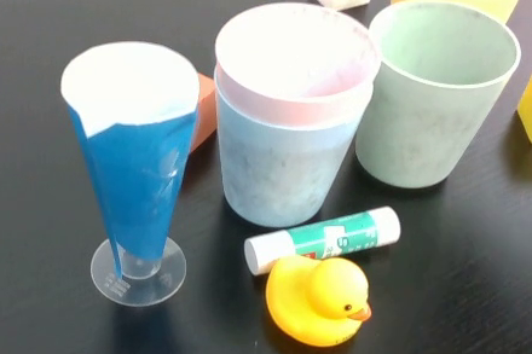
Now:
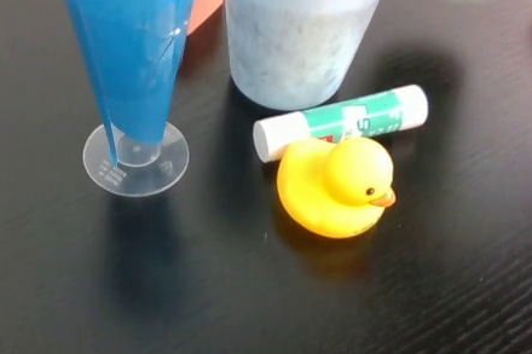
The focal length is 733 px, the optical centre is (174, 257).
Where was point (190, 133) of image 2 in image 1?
[187, 247]
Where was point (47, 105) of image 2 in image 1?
[60, 221]
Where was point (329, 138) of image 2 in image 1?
[312, 254]
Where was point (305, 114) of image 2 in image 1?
[290, 232]
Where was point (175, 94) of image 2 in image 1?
[175, 211]
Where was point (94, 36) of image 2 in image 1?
[105, 176]
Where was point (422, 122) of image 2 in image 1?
[396, 240]
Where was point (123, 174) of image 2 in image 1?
[127, 286]
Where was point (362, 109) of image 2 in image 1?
[341, 228]
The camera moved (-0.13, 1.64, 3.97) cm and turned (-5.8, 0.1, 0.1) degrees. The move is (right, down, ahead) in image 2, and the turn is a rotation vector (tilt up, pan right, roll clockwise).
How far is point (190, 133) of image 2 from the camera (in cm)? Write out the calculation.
Same point in image 1: (187, 247)
Lens distortion: small
With the camera's turn undone = (187, 247) rotated by (5.8, -0.1, -0.1) degrees = (186, 172)
Disparity in y = 172 - 133 = 39 px
Pixels from centre = 172 - 257 = -85 px
Depth = (focal length · move down - pixels from centre · move ahead) / disparity = (733 · 1.64 - (-85) · 3.97) / 39 = (1202.12 - (-337.45)) / 39 = 1539.57 / 39 = 39.5 cm
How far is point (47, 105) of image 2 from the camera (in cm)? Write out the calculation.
Same point in image 1: (60, 221)
Lens distortion: small
With the camera's turn undone = (60, 221) rotated by (5.8, -0.1, -0.1) degrees = (57, 146)
Disparity in y = 146 - 105 = 41 px
Pixels from centre = 146 - 257 = -111 px
Depth = (focal length · move down - pixels from centre · move ahead) / disparity = (733 · 1.64 - (-111) · 3.97) / 41 = (1202.12 - (-440.67)) / 41 = 1642.79 / 41 = 40.1 cm
